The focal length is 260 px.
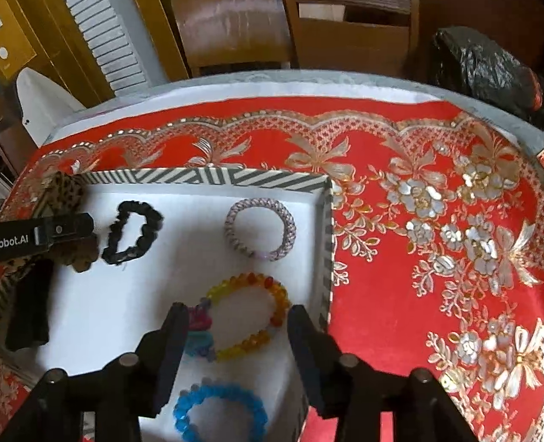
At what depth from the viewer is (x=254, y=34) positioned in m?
0.640

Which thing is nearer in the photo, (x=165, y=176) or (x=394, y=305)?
(x=394, y=305)

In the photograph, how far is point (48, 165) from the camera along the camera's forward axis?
0.328 metres

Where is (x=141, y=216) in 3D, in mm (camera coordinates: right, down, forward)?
(-125, -6, 230)

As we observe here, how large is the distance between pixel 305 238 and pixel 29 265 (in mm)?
272

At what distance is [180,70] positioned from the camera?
0.815 m

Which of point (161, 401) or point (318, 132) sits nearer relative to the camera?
point (161, 401)

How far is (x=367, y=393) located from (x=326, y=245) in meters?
0.116

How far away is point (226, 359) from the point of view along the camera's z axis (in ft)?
0.516

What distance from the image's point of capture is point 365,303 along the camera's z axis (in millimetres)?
176

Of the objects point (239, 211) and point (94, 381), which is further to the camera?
point (239, 211)

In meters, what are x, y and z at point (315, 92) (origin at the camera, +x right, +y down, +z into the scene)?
(0.065, -0.181, 0.331)

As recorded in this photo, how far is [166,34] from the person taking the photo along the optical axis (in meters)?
0.678

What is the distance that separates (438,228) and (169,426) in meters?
0.274

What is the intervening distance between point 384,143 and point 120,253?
29.4cm

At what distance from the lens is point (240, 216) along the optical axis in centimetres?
21.9

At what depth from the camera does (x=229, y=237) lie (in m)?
0.210
